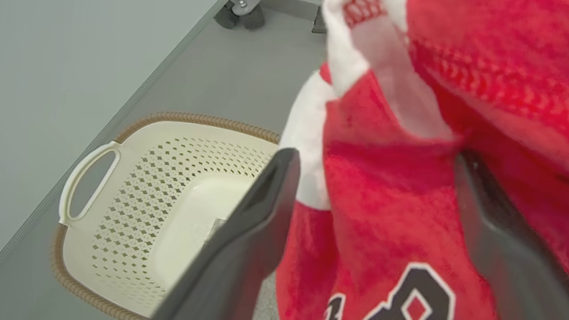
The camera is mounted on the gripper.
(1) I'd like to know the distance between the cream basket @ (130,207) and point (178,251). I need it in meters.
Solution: 0.101 meters
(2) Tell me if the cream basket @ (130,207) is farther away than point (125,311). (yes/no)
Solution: Yes
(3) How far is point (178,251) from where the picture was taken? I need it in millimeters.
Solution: 648 millimeters
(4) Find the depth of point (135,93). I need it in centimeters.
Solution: 71.0 centimeters
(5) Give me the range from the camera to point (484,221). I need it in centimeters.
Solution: 7.4 centimeters
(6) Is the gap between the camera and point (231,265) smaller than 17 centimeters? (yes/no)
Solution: Yes
